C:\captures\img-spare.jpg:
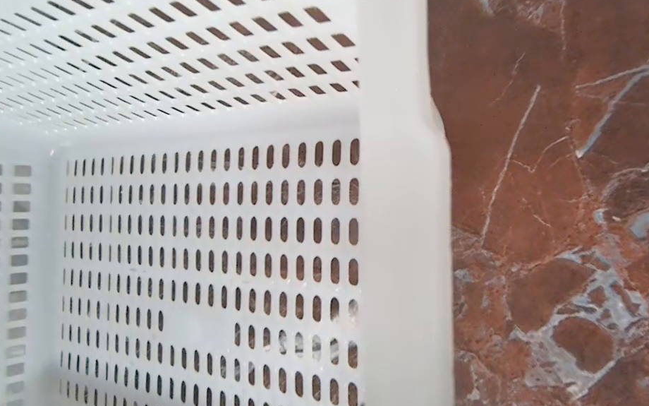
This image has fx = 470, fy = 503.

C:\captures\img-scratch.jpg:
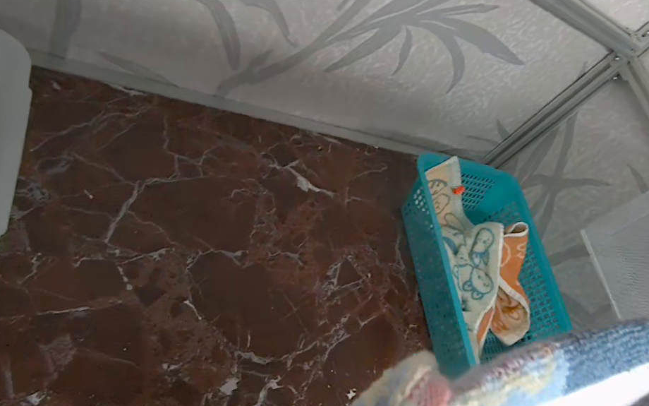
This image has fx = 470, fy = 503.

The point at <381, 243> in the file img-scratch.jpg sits 30 in from the camera.
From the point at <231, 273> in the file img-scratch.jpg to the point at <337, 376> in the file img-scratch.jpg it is 7 in.
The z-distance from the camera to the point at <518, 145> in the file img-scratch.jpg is 38 in.
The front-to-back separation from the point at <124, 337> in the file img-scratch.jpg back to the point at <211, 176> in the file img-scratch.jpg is 5 in.
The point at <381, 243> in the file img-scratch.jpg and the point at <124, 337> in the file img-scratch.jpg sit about 15 in from each other.
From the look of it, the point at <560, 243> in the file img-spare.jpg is 6 in from the camera.
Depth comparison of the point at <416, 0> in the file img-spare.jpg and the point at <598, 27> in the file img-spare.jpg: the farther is the point at <598, 27> in the file img-spare.jpg.
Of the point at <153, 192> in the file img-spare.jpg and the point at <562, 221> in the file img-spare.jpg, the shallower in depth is the point at <562, 221> in the file img-spare.jpg.
